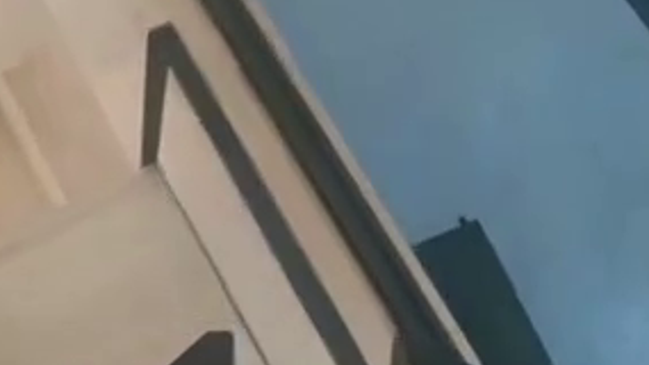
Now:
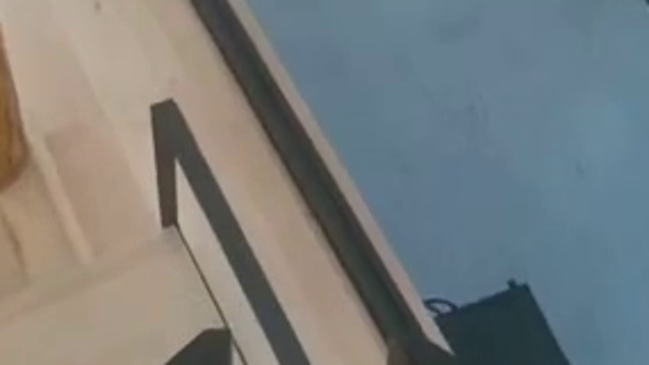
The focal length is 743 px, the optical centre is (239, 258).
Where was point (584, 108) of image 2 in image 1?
[520, 48]
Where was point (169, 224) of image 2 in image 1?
[148, 163]
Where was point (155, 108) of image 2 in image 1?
[153, 34]
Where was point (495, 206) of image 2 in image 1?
[435, 146]
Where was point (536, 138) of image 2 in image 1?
[475, 78]
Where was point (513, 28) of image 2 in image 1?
out of view
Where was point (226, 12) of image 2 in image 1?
out of view
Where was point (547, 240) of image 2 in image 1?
[485, 180]
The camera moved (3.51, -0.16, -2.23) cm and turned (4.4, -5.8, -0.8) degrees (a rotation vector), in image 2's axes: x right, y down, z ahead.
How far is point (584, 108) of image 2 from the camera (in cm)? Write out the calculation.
In image 1: (520, 48)
Lens distortion: small
With the camera's turn undone = (520, 48) rotated by (-4.4, 5.8, 0.8) degrees = (606, 105)
Shift in x = 606 - 584 = 22 px
Pixels from centre = 606 - 239 = 367 px
Depth = (focal length × move right - pixels from centre × move ahead) / shift = (743 × 3.51 - 367 × (-2.23)) / 22 = (2607.93 - (-818.41)) / 22 = 3426.34 / 22 = 155.7 cm
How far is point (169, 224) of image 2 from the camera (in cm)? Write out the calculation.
In image 1: (148, 163)
Lens distortion: small
With the camera's turn undone = (148, 163) rotated by (-4.4, 5.8, 0.8) degrees = (225, 220)
Shift in x = 225 - 169 = 56 px
Pixels from centre = 225 - 239 = -14 px
Depth = (focal length × move right - pixels from centre × move ahead) / shift = (743 × 3.51 - (-14) × (-2.23)) / 56 = (2607.93 - 31.22) / 56 = 2576.71 / 56 = 46.0 cm
